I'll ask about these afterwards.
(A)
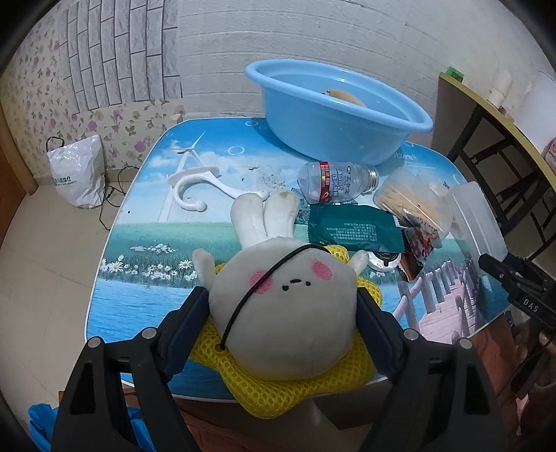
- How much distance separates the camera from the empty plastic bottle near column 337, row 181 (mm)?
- about 187 mm
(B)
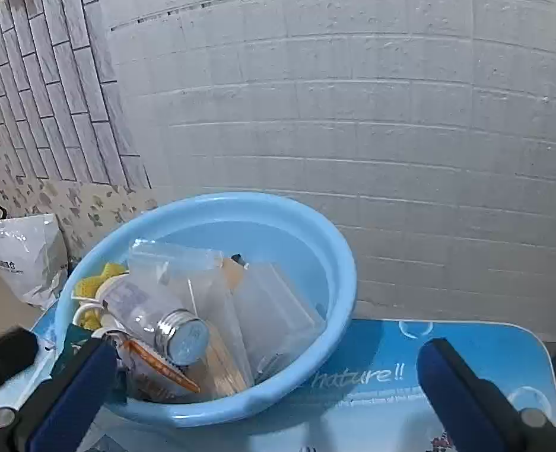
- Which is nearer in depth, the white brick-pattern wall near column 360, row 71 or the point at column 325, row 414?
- the point at column 325, row 414
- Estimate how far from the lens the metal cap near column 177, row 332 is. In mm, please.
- about 189 mm
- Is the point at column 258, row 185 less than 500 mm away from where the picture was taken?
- no
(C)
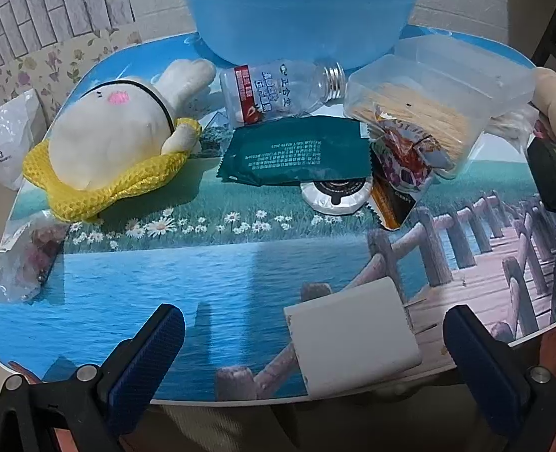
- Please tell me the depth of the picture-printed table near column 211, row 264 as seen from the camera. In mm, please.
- about 148 mm
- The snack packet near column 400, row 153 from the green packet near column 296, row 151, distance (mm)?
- about 55 mm
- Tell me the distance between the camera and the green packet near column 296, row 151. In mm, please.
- about 161 mm
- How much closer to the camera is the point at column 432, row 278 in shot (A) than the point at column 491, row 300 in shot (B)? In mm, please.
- 554 mm
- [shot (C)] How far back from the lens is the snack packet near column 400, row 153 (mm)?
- about 133 mm
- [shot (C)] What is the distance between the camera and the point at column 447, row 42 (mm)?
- about 196 mm
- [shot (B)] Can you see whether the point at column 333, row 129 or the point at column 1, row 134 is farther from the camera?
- the point at column 1, row 134
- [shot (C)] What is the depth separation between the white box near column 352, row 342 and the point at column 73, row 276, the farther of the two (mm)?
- about 50 mm
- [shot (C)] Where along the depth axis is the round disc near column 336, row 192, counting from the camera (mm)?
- about 152 mm
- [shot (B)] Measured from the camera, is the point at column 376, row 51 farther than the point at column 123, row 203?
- no
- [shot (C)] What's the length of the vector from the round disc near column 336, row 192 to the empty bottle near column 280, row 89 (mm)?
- about 78 mm
